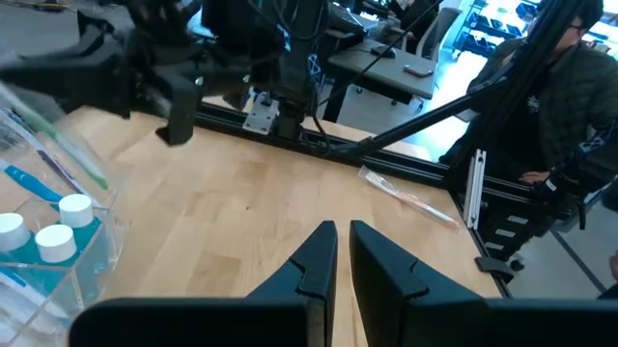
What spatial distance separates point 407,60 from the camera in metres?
1.26

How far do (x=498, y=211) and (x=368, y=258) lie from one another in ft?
2.30

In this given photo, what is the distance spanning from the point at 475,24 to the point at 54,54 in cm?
411.4

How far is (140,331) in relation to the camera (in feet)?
0.12

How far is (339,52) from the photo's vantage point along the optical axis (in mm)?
1087

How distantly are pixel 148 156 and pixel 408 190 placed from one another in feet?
1.52

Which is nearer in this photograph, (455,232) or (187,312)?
(187,312)

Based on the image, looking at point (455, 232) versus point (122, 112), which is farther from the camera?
point (455, 232)

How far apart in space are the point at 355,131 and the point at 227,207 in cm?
41.8

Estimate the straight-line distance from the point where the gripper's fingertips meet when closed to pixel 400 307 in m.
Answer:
0.05

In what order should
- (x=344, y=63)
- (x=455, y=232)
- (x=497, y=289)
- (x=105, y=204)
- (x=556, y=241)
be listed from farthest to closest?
(x=556, y=241)
(x=344, y=63)
(x=455, y=232)
(x=497, y=289)
(x=105, y=204)

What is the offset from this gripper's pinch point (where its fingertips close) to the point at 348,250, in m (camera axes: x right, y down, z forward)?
(0.041, 0.084, 0.328)

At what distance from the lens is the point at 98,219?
0.28m

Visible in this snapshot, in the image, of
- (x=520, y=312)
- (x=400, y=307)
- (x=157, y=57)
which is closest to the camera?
(x=520, y=312)

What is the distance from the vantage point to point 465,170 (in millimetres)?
623

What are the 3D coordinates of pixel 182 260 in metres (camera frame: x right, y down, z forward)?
(-0.146, 0.096, 0.355)

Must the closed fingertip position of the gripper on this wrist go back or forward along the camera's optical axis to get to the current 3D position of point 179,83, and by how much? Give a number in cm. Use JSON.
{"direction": "forward", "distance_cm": 11.9}

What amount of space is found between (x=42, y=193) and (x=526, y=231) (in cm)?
83.9

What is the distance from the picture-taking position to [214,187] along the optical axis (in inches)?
18.43

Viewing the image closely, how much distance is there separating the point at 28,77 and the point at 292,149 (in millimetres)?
423

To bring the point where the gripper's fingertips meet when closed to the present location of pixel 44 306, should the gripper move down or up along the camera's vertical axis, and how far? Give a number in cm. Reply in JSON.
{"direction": "down", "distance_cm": 7.8}

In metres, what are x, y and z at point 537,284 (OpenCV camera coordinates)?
(1.243, 0.596, 1.702)

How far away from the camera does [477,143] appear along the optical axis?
0.60 metres

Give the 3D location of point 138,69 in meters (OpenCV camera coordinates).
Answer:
(-0.138, -0.086, 0.248)

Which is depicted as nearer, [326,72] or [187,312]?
[187,312]

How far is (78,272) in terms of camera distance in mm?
248

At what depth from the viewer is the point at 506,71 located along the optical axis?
0.52 m
